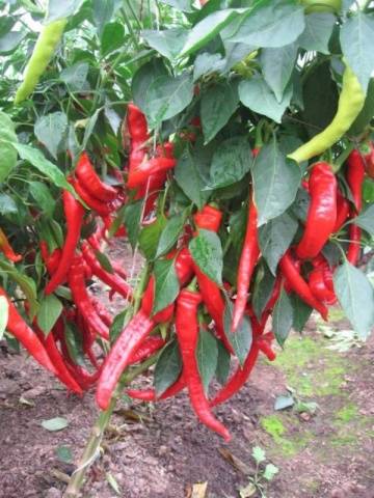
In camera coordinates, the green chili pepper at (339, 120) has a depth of 91cm.
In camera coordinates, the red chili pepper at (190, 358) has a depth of 111cm.
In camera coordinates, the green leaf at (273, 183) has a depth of 92cm.
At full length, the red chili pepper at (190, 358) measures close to 19cm.
